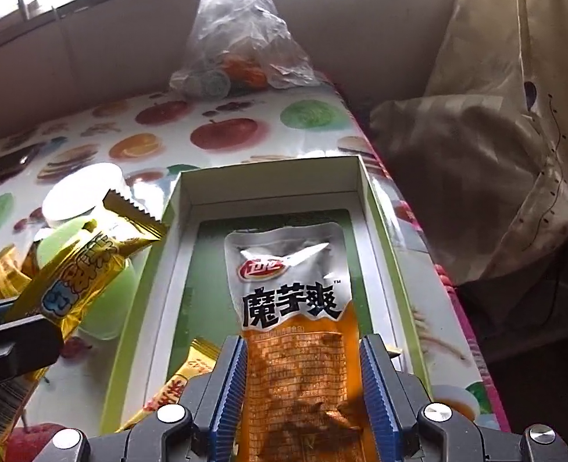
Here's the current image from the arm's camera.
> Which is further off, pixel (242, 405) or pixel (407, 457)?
pixel (242, 405)
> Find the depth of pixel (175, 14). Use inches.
21.1 in
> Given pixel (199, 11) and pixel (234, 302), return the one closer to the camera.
pixel (234, 302)
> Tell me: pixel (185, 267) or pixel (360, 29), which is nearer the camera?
pixel (185, 267)
